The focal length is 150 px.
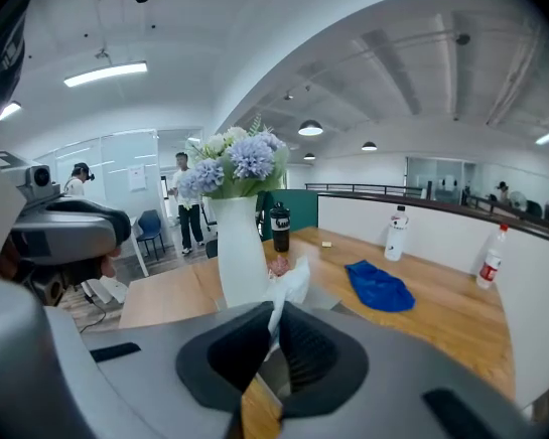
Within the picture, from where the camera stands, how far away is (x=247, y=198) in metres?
0.22

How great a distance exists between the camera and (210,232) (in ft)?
11.33

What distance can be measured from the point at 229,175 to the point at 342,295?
1.377 ft

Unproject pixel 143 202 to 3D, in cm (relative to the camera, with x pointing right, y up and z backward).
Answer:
(-255.2, 36.0, -243.6)

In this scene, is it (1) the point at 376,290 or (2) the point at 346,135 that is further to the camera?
(2) the point at 346,135

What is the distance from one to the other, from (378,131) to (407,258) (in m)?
5.89

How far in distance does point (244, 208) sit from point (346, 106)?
206.05 inches

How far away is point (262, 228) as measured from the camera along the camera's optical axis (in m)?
1.58

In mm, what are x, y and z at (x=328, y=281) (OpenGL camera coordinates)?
(176, -198, -449)

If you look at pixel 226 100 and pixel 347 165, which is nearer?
pixel 226 100

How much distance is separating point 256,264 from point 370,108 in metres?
5.57

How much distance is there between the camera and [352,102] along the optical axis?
342.1cm

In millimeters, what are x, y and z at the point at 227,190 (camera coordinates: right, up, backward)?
(-65, 40, -204)

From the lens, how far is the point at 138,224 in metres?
2.26

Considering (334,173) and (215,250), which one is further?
(334,173)

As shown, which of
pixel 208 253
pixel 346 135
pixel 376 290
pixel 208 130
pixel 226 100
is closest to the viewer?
pixel 376 290

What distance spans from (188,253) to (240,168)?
284.2 centimetres

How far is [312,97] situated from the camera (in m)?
3.37

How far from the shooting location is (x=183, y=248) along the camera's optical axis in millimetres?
2611

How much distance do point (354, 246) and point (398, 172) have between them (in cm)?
557.1

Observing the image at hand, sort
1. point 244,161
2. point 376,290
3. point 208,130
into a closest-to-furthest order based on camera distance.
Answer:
point 244,161 → point 376,290 → point 208,130

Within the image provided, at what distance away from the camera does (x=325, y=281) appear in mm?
451

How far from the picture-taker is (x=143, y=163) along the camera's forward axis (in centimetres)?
234.5
